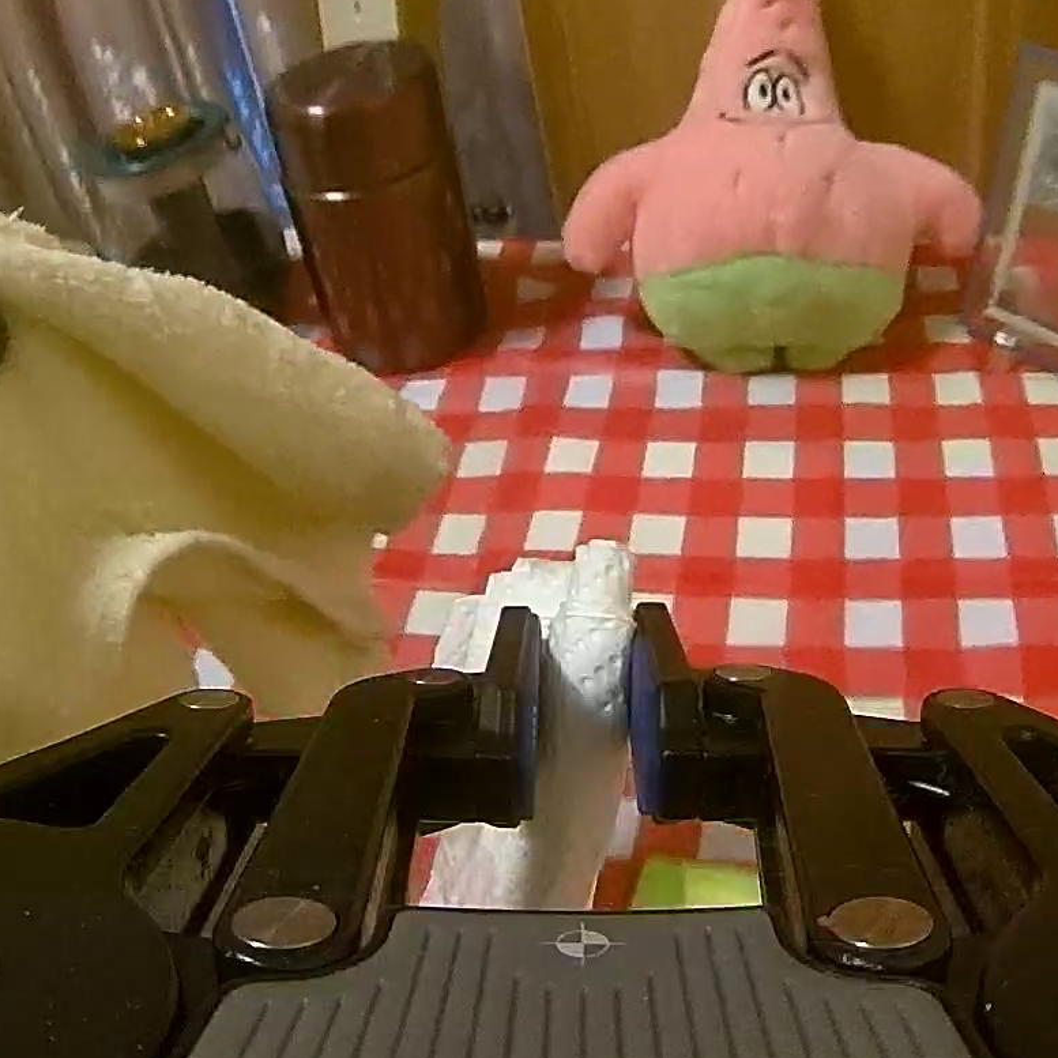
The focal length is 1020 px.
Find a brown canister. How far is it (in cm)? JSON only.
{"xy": [360, 116], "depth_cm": 55.6}
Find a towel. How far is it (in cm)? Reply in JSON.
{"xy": [162, 460], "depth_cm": 21.6}
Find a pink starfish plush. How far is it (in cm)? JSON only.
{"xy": [768, 233], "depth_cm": 53.1}
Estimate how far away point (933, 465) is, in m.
0.52
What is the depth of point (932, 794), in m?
0.08
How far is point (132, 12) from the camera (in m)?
1.62
